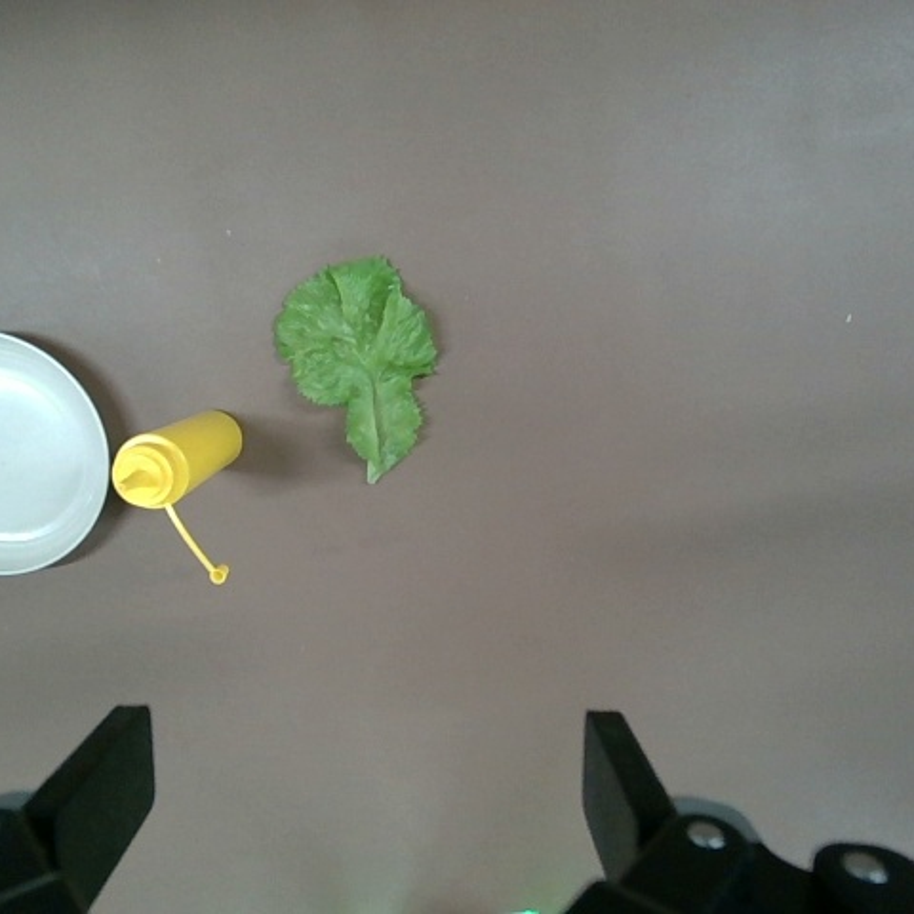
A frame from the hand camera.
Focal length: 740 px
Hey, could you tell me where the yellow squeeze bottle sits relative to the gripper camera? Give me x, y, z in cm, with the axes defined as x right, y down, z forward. -16.1, 0.1, 46.1
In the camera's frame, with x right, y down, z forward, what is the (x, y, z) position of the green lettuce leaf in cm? -5.1, -9.0, 57.1
